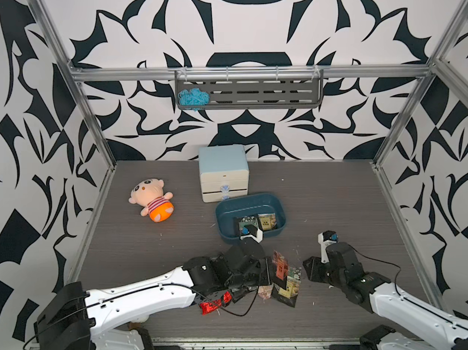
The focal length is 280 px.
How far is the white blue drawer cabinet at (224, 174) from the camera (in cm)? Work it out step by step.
Edges: (222, 146), (226, 201)
Actual size: about 20.5 cm
Apparent size = sqrt((226 - 222)^2 + (201 - 146)^2) = 55 px
Distance = focal length * actual size / apparent size = 280 * 20.5 / 55 = 104.4 cm
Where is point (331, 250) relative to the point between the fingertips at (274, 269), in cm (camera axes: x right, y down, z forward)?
13.0, -6.4, -5.7
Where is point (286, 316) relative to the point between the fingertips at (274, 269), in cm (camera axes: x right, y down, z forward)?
4.9, 16.0, 8.4
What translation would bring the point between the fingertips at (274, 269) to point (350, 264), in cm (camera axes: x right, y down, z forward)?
16.8, -3.5, -7.7
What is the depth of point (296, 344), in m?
0.794
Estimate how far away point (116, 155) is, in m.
1.238
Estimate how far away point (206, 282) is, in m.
0.533
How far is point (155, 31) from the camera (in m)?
0.855
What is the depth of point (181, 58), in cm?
91.7
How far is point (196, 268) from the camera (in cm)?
55.2
